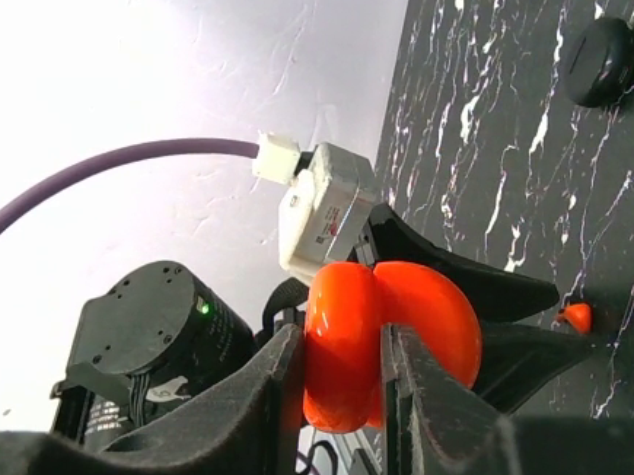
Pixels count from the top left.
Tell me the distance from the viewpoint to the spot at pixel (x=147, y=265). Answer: Close to 271 millimeters.
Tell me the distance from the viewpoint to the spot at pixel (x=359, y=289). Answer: Close to 146 millimeters.
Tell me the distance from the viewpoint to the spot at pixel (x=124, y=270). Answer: Close to 764 millimeters.
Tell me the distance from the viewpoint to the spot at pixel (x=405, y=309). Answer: Close to 152 millimeters.
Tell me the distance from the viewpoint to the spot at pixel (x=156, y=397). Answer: Close to 246 millimeters.
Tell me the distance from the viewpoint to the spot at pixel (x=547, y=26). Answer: Close to 396 millimeters.
